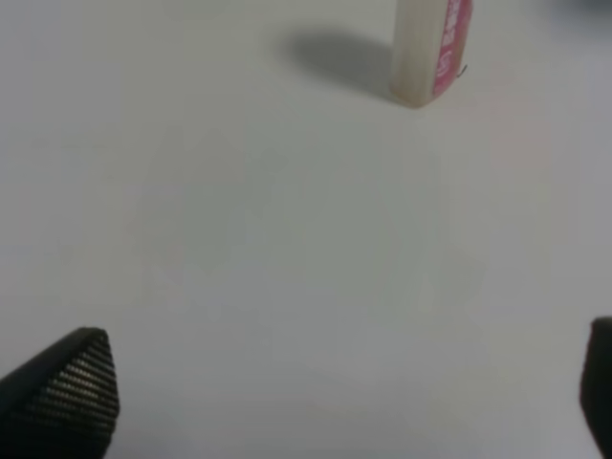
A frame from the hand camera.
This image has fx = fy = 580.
the spot at (369, 417) / the spot at (129, 182) distance (centimetres) = 24.7
the spot at (192, 149) vs the spot at (350, 295) closest = spot at (350, 295)
proximity winner the spot at (129, 182) vs the spot at (405, 421) = spot at (405, 421)
dist the spot at (383, 364) to the spot at (192, 149) (centimetres) = 22.9
the spot at (369, 417) range from camera (centimetres) = 31.2
the spot at (383, 364) depth (from camera) (centimetres) = 33.1
measured depth of the spot at (463, 407) (centimetres) = 31.3
